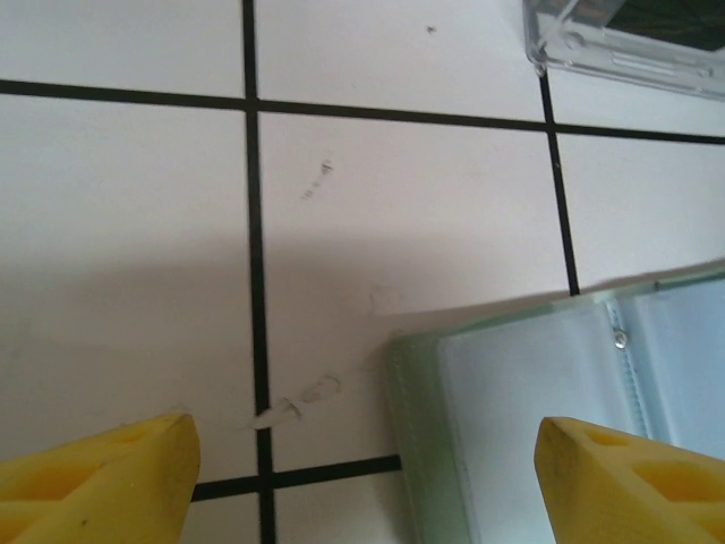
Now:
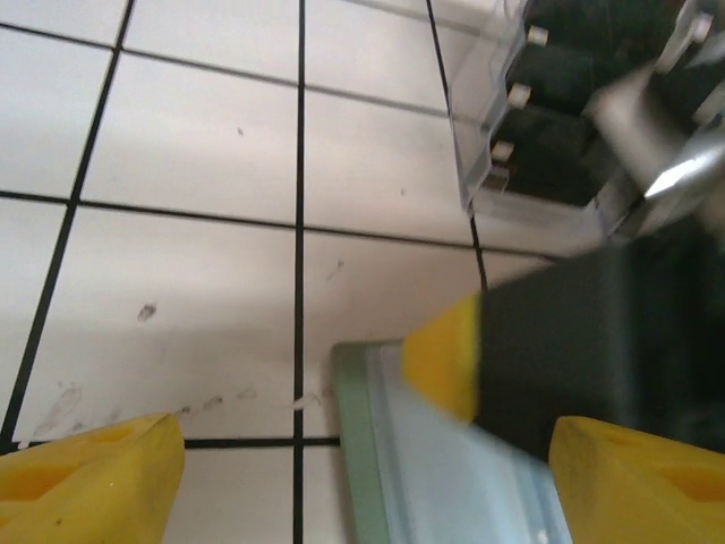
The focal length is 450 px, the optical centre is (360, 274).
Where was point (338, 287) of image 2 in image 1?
[323, 208]
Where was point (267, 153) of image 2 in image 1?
out of view
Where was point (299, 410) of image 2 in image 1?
[264, 427]
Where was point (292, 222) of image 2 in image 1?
[239, 93]
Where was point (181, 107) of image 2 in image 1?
out of view
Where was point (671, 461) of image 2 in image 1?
on the gripper
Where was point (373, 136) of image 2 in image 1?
out of view
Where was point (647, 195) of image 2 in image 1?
out of view
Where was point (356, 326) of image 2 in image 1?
[354, 276]
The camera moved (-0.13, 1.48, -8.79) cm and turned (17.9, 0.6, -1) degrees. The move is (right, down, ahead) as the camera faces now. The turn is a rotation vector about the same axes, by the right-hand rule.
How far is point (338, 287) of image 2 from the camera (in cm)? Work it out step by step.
In image 1: (323, 208)
Lens distortion: small
With the camera's turn undone = (323, 208) rotated by (-17.9, -0.6, 1) degrees = (318, 349)
Parallax in y = 349 - 287 = 62 px
Pixels from centre = 349 - 274 = 75 px
Depth = (focal length · move down - pixels from centre · move ahead) / parallax = (450 · 1.48 - 75 · (-8.79)) / 62 = (666 - (-659.25)) / 62 = 1325.25 / 62 = 21.4 cm
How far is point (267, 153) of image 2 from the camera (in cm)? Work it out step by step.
In image 1: out of view, so can't triangulate
Depth by eye ≈ 23.6 cm
